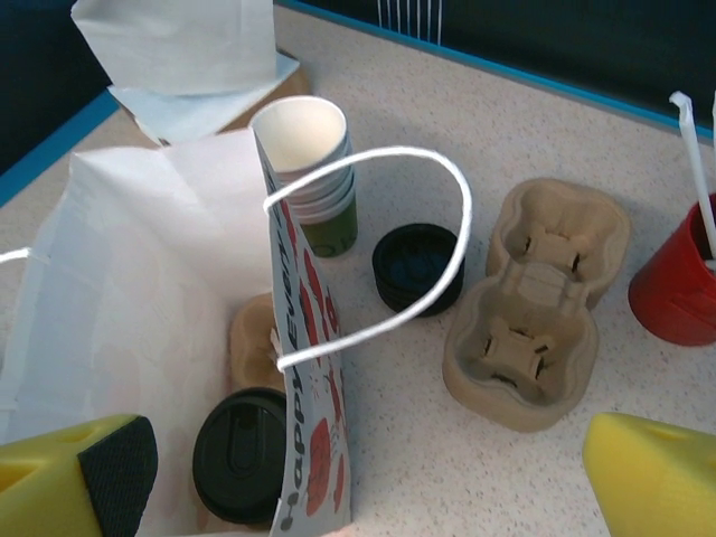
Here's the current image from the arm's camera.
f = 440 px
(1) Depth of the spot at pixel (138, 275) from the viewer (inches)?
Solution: 12.0 inches
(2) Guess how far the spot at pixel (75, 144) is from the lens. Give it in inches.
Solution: 26.7 inches
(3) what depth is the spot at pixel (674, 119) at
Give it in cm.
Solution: 54.8 centimeters
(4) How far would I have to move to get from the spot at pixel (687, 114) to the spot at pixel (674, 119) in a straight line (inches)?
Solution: 12.7 inches
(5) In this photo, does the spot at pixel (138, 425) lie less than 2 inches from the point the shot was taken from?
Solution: no
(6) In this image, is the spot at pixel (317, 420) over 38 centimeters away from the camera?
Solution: no
